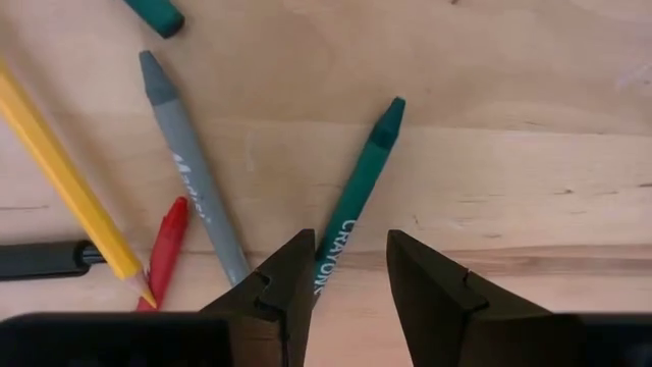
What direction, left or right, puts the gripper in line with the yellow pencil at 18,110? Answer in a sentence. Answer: With respect to the fingers, the yellow pencil at 18,110 is located on the left.
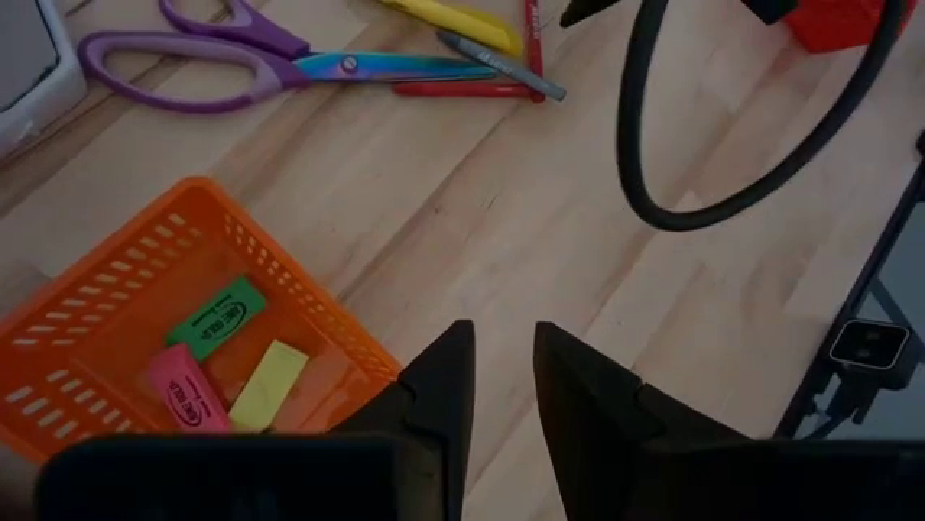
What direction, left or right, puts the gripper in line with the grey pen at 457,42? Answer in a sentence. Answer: With respect to the fingers, the grey pen at 457,42 is located on the left.
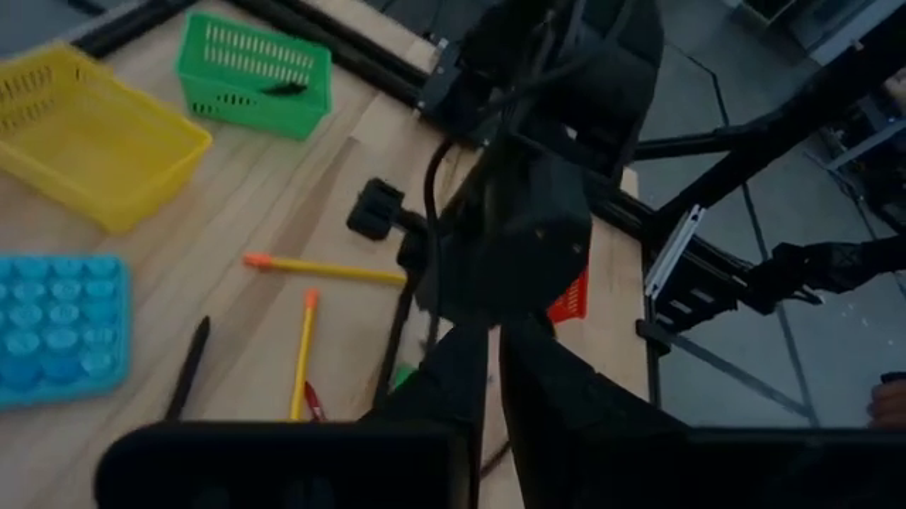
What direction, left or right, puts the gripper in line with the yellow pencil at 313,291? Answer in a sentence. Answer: With respect to the fingers, the yellow pencil at 313,291 is located on the left.
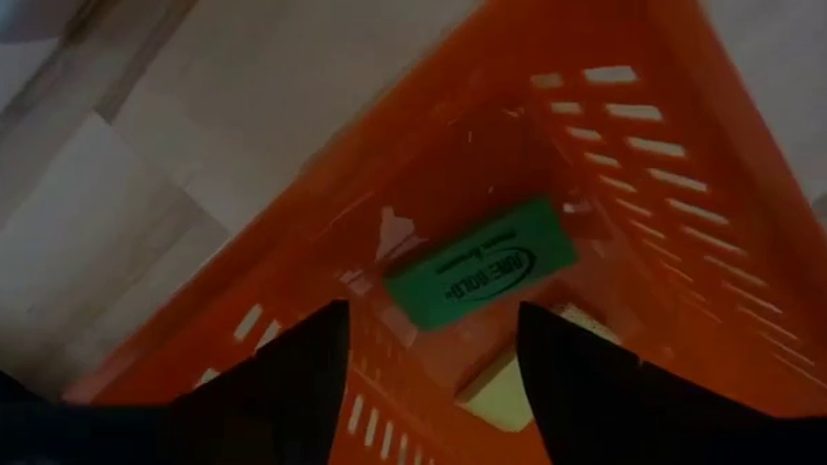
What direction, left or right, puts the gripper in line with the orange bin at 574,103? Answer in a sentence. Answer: With respect to the fingers, the orange bin at 574,103 is located on the right.
